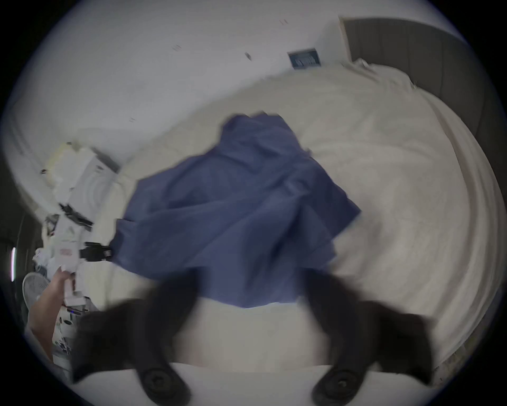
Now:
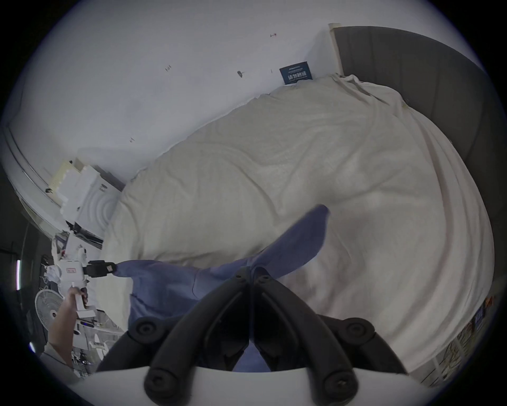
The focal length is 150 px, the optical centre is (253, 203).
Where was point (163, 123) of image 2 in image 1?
[165, 102]
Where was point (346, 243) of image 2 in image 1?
[372, 201]
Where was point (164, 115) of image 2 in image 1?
[167, 94]
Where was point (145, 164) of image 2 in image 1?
[143, 145]
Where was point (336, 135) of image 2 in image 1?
[347, 102]
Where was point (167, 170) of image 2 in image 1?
[164, 145]
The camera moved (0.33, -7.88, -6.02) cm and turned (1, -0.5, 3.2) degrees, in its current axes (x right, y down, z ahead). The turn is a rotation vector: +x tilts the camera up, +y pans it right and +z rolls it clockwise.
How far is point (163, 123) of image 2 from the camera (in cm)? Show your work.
Match in image 1: (165, 102)
Lens distortion: too large to triangulate
Depth ≈ 84.5 cm
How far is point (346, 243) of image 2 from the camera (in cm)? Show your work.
Match in image 1: (372, 201)
Lens distortion: too large to triangulate
Depth ≈ 22.3 cm
